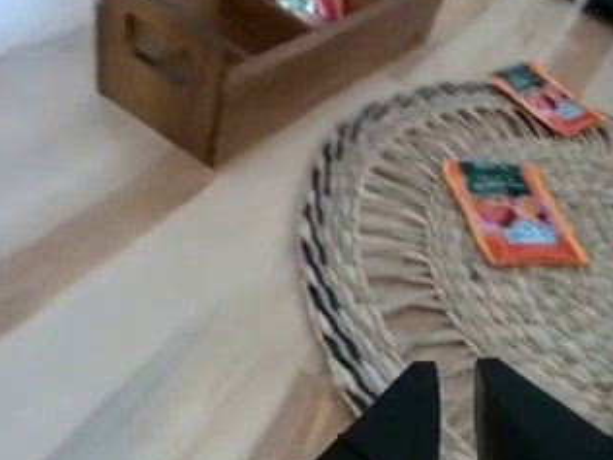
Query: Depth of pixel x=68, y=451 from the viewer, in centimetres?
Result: 21 centimetres, roughly.
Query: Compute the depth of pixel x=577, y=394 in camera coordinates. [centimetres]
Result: 26 centimetres.
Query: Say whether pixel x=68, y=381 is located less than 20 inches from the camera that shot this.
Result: yes
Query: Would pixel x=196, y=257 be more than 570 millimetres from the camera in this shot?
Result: no
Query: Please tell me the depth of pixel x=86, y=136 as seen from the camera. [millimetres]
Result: Looks like 320 millimetres.
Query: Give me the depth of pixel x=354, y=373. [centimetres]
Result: About 25 centimetres from the camera.
